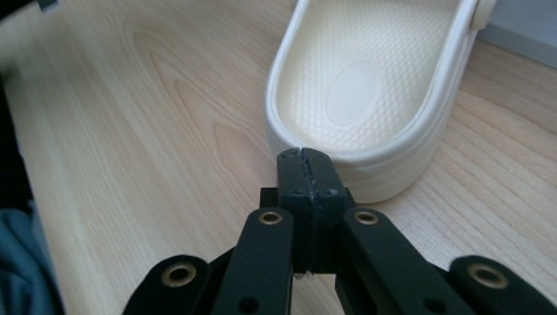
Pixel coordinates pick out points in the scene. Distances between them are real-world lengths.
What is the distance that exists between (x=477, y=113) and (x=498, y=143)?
21 millimetres

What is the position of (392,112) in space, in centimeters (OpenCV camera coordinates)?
(4.9, -1.9, 12.3)

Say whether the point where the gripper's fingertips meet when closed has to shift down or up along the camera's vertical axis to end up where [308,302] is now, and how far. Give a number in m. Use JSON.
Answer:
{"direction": "down", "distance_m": 0.060}

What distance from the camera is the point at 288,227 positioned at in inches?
2.67

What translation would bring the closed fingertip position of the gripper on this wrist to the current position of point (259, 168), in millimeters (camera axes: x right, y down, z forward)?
(-20, 0, 57)

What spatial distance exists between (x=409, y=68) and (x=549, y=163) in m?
0.083

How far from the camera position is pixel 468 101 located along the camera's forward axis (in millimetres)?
163

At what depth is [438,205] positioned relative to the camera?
0.139 meters

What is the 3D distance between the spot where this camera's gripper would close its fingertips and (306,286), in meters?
0.056

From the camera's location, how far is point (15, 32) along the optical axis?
31.2cm

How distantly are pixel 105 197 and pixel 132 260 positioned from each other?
0.163 feet

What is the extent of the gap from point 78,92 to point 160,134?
0.345 feet

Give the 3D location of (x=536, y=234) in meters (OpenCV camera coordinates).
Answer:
(0.114, 0.034, 0.125)

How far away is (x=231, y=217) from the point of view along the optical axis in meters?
0.158

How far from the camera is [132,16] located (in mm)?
280

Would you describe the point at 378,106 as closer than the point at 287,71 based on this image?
Yes

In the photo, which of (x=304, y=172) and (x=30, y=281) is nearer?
(x=304, y=172)

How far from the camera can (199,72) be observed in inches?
8.67

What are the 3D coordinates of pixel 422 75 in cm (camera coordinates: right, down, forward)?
(6.5, -3.7, 12.8)

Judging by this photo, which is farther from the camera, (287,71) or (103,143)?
(103,143)

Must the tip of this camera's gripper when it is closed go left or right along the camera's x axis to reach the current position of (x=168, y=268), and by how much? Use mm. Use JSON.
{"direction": "left", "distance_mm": 30}

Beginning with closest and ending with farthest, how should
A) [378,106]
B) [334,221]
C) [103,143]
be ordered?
[334,221]
[378,106]
[103,143]

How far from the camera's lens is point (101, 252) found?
165 mm

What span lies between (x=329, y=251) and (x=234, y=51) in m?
0.188

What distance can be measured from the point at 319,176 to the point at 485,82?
145mm

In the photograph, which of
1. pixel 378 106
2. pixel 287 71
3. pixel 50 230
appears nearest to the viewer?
pixel 378 106

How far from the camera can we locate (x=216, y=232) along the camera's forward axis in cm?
15.6
